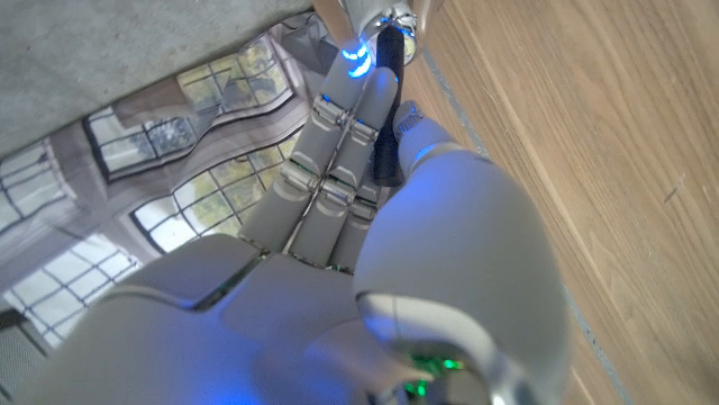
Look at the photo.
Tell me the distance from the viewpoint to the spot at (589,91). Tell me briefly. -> The spot at (589,91) appears at a camera distance of 26.8 centimeters.
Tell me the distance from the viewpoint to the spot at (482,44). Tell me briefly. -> The spot at (482,44) appears at a camera distance of 33.3 centimeters.
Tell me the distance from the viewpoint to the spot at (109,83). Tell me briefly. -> The spot at (109,83) appears at a camera distance of 48.6 centimeters.
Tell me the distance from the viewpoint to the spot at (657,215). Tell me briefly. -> The spot at (657,215) appears at a camera distance of 28.0 centimeters.
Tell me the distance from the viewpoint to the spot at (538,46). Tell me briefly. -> The spot at (538,46) appears at a camera distance of 28.3 centimeters.
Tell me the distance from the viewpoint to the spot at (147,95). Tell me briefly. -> The spot at (147,95) appears at a camera distance of 52.2 centimeters.
